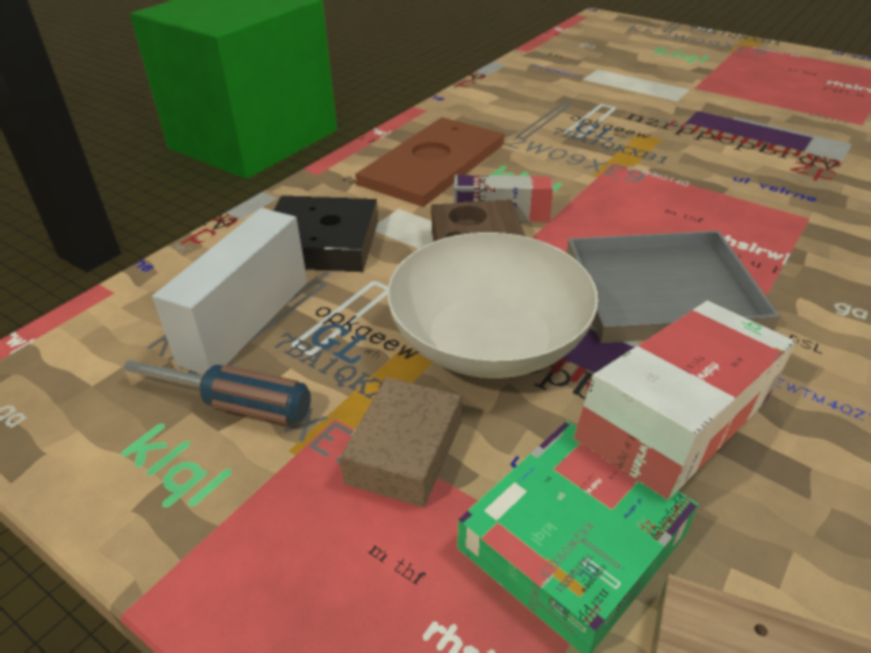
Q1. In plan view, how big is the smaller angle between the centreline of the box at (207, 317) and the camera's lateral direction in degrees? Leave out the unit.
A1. 65

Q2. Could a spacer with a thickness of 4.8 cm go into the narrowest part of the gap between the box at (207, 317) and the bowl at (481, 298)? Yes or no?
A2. Yes.

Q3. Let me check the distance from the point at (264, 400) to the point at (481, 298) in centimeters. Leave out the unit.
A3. 16.0

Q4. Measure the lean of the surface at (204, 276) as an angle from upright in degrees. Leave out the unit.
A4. 90

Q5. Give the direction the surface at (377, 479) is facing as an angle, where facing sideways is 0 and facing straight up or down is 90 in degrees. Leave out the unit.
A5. 0

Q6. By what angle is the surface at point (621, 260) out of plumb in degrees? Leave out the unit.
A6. 90

